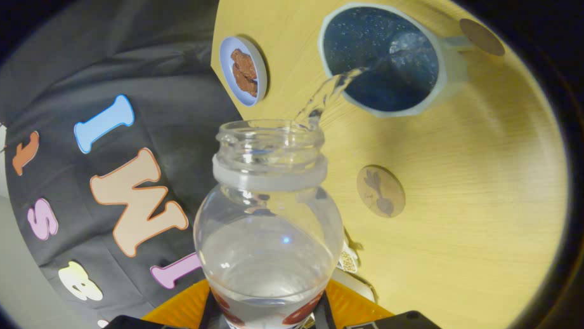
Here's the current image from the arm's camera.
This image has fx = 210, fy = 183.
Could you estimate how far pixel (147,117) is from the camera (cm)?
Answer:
The estimated depth of pixel (147,117) from the camera is 61.8 cm.
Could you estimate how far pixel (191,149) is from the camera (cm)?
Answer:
The estimated depth of pixel (191,149) from the camera is 66.4 cm.
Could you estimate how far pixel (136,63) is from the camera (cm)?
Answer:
The estimated depth of pixel (136,63) from the camera is 59.9 cm.
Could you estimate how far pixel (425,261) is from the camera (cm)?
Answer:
The estimated depth of pixel (425,261) from the camera is 21.7 cm.
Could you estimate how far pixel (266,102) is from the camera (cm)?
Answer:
The estimated depth of pixel (266,102) from the camera is 46.0 cm.
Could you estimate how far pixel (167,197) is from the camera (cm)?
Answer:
The estimated depth of pixel (167,197) from the camera is 61.1 cm.
